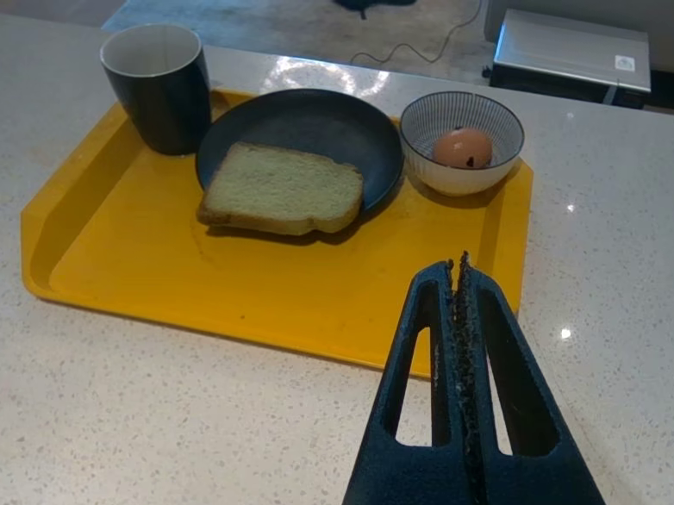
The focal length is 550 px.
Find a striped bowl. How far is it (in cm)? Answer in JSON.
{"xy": [444, 112], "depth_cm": 54.0}
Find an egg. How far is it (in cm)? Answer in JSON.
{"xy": [463, 146], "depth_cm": 52.1}
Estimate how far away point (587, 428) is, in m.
0.410
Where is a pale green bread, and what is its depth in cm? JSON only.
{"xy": [283, 191], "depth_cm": 49.2}
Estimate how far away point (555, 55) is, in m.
1.698
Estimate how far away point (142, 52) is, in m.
0.523
